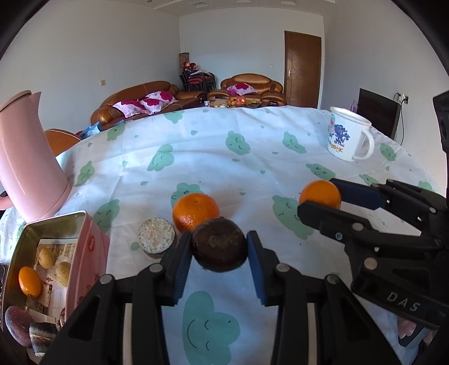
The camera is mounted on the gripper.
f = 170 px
Estimate the width of the dark brown round fruit near (219, 247): is it above 20 mm?
(A) No (B) Yes
(B) Yes
If the robot picked up the loose mandarin, would it need to carry it left or right to reach the white printed mug?
(A) left (B) right
(B) right
For a robot that picked up the dark brown round fruit near (219, 247), which way would it carry it to reach the white printed mug, left or right in the frame?
(A) right (B) left
(A) right
